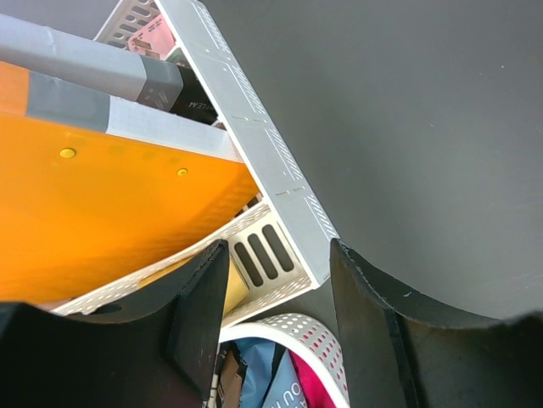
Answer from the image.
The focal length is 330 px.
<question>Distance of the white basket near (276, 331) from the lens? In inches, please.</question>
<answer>~11.6 in</answer>
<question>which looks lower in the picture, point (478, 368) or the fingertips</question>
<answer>point (478, 368)</answer>
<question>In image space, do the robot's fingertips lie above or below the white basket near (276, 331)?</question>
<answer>above</answer>
